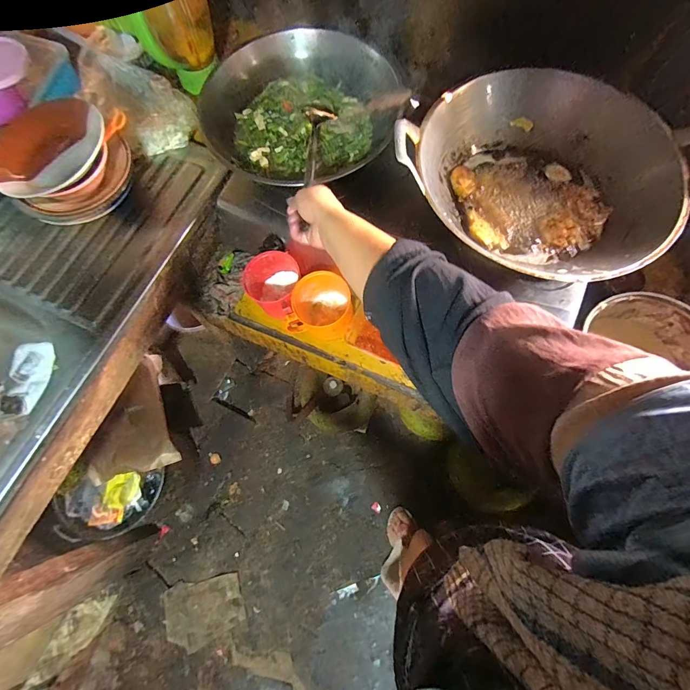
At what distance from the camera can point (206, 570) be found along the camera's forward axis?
1168mm

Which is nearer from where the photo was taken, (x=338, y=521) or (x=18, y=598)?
(x=18, y=598)

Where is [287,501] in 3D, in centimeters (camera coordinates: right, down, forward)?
(-19.7, 53.9, 125.0)

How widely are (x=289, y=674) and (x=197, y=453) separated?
728 mm

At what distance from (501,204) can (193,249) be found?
58.8cm

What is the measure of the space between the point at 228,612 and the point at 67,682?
44.8cm

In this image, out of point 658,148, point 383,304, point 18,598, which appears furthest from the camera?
point 18,598

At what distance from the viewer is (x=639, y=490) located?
0.523ft

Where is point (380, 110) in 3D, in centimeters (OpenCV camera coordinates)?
(6.2, -40.6, 62.6)

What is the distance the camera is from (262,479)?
1.282m

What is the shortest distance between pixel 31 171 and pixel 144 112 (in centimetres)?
25.4

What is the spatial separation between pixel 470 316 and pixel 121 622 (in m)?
1.474

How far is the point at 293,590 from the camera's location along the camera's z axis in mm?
1152

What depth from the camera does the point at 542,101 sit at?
24.39 inches

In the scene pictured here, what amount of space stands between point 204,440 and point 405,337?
121.5 cm

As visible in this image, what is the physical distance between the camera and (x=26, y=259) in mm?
682

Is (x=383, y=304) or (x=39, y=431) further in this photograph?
(x=39, y=431)

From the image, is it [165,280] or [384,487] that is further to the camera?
[384,487]

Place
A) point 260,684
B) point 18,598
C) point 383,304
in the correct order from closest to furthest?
point 383,304
point 18,598
point 260,684

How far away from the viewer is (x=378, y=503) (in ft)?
3.967

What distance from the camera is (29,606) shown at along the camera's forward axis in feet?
2.355

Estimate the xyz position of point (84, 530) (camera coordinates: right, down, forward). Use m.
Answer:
(-0.754, 0.538, 1.047)

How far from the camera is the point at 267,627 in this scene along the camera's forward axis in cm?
111.6
